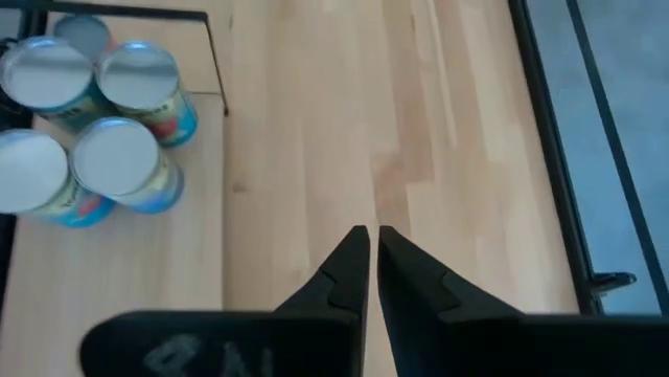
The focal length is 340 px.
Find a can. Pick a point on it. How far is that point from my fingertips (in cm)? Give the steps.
Where the fingertips would meet: pixel (368, 246), depth ≈ 10.9 cm
Can: pixel (138, 69), depth ≈ 30.5 cm
Forward = object depth - fingertip depth = 30.5 - 10.9 = 19.6 cm
Right of the fingertips ≈ -18.9 cm
Down from the fingertips ≈ -12.6 cm
Total distance = √(forward² + right² + down²) = √(19.6² + (-18.9)² + (-12.6)²) = 30.0 cm
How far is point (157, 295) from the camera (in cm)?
34.6
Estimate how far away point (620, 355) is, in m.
0.035
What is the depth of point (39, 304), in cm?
32.5
